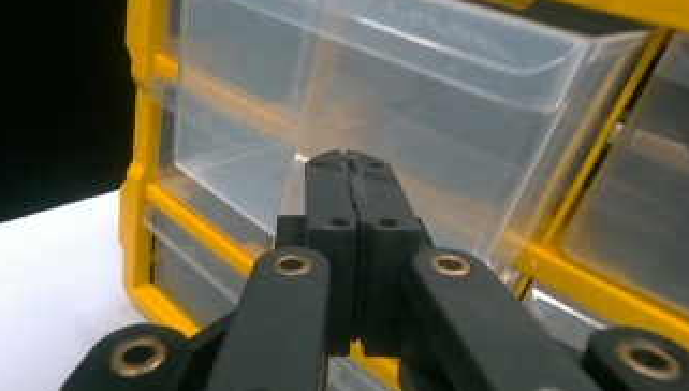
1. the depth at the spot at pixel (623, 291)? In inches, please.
Around 6.8 inches.
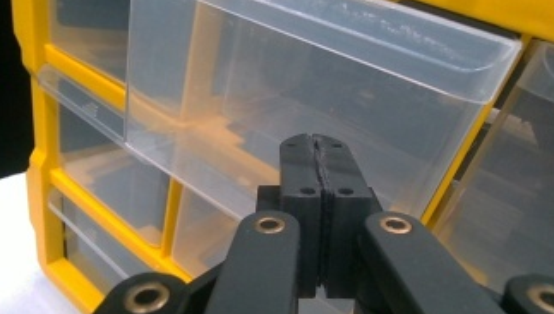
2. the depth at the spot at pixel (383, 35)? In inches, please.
Around 3.7 inches.
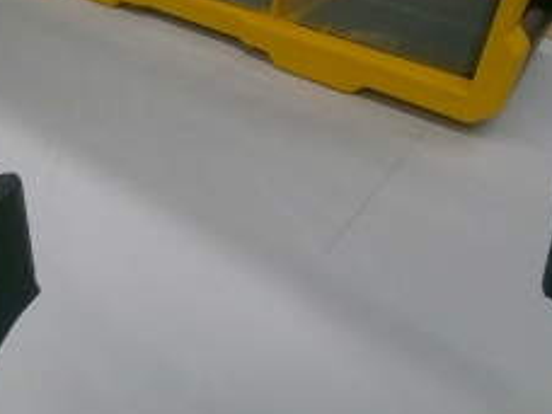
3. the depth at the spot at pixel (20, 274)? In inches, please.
Around 3.3 inches.
